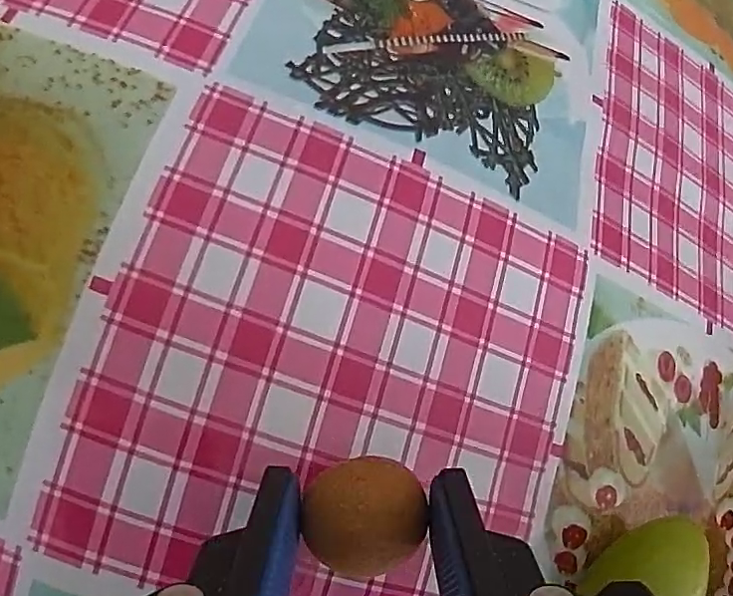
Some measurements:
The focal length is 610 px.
Q: Could you estimate how far the point at (108,203) is from the camera, in millimetres? Just the number.
A: 136
Q: In terms of distance to the camera, which is greater: the point at (481,437) or the point at (29,141)?
A: point at (481,437)
Q: how far away is the point at (78,354) from the camera in this shot
Report lengths in millimetres. Just the number.
A: 126
Q: what is distance between the point at (481,437) and the point at (720,68)
Report lengths in millimetres. Just the number.
A: 221
Q: What depth would a depth sensor at the camera report for the point at (431,320), in millimetres? Just the number.
A: 159
Q: Where along the depth axis is the point at (505,428), counting from the camera, in millimetres? Just the number.
A: 160
